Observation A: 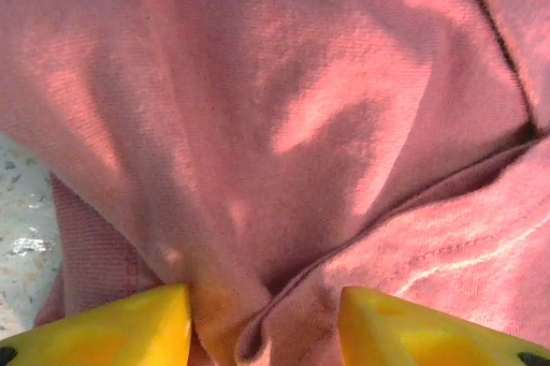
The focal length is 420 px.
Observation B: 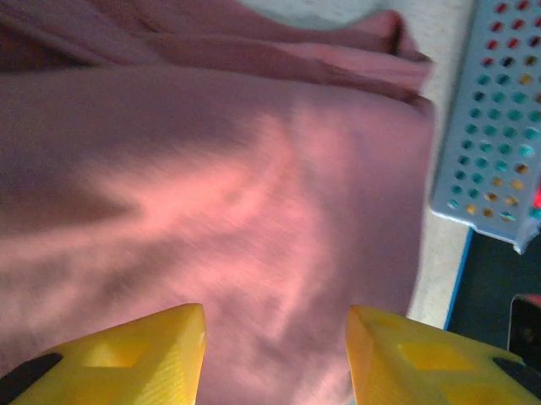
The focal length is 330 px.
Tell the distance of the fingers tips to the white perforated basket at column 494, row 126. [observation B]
29.8 centimetres.
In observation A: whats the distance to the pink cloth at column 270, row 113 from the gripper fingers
4.3 centimetres.
